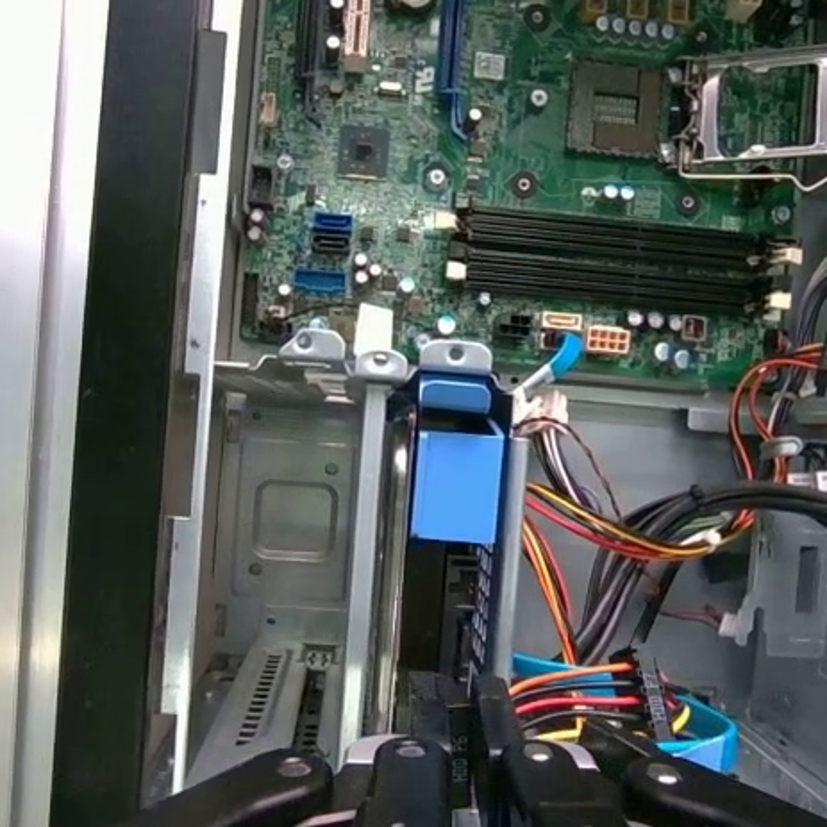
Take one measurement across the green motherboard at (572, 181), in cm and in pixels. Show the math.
Actual size ≈ 24.9 cm
Endpoints: (255, 156), (794, 199)
Size in pixels = √((794 − 255)² + (199 − 156)²) = 541 px
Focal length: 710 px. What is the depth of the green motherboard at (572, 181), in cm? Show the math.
Depth = focal length × actual size / size in pixels = 710 × 24.9 / 541 = 32.7 cm
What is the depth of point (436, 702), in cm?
14.8
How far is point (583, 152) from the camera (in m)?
0.322
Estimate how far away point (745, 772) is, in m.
0.270
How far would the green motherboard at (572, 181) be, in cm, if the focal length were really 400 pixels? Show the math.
Depth = focal length × actual size / size in pixels = 400 × 24.9 / 541 = 18.4 cm
